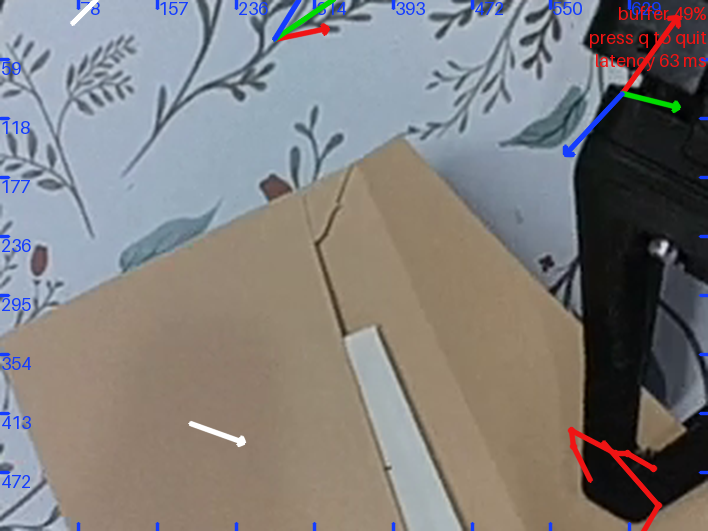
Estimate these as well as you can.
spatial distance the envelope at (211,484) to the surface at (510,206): 0.104 metres
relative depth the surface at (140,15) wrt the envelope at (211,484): 0.031 metres
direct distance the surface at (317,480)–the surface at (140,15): 0.139 metres
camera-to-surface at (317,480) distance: 0.190 metres
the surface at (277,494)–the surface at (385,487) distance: 0.027 metres
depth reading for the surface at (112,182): 0.216 metres
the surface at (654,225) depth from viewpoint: 0.128 metres
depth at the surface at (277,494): 0.190 metres
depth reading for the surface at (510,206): 0.207 metres
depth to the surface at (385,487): 0.189 metres
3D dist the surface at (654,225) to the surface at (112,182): 0.147 metres
